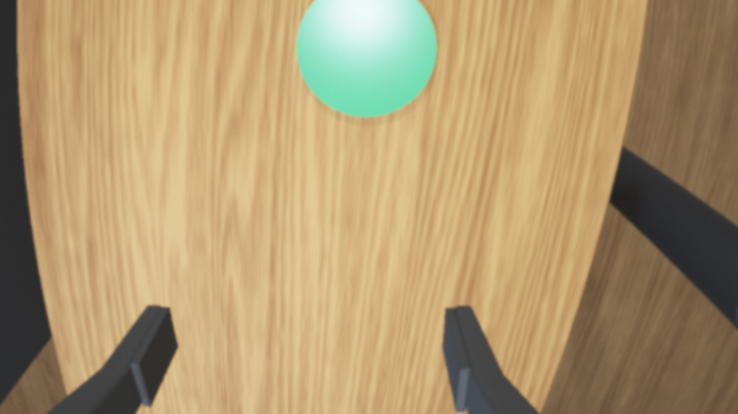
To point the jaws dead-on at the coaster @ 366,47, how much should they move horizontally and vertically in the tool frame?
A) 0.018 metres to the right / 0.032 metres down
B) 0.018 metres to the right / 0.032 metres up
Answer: B
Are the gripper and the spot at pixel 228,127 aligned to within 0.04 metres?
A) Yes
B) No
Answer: B
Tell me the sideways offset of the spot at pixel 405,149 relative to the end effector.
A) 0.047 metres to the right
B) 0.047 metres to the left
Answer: A
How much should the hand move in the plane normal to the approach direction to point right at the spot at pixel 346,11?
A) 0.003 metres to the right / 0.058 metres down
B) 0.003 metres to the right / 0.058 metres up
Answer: B
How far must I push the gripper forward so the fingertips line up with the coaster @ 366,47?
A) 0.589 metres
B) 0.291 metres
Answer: B
